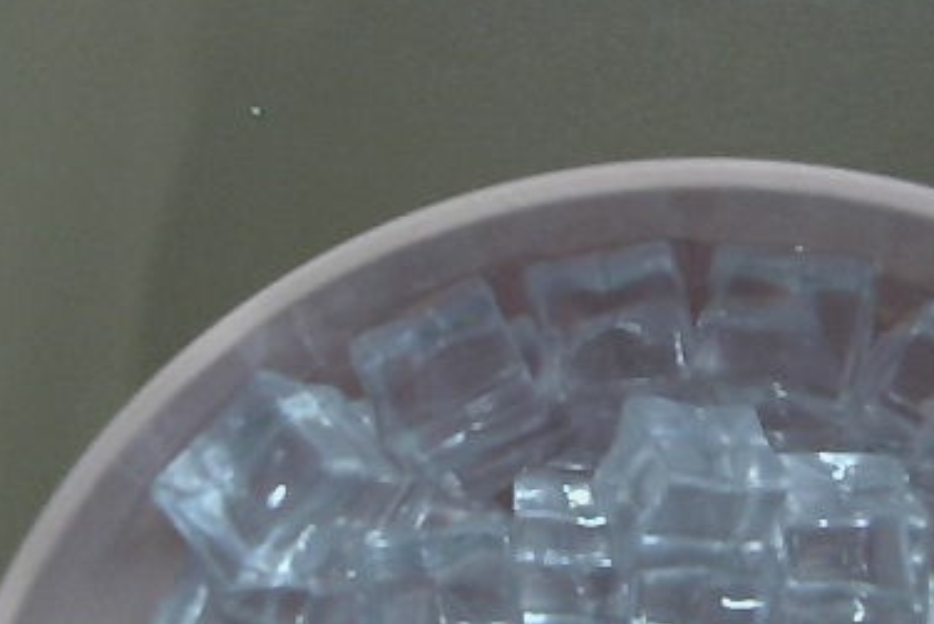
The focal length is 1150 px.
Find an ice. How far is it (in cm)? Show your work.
Location: (274, 493)
Edges: (207, 572), (361, 413)
Apparent size = √((361 - 207)² + (572 - 413)²) = 221 px
Real size ≈ 3.3 cm
Depth = focal length × real size / apparent size = 1150 × 3.3 / 221 = 17.2 cm
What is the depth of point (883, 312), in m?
0.180
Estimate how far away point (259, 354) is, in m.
0.167
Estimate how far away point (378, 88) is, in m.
0.240
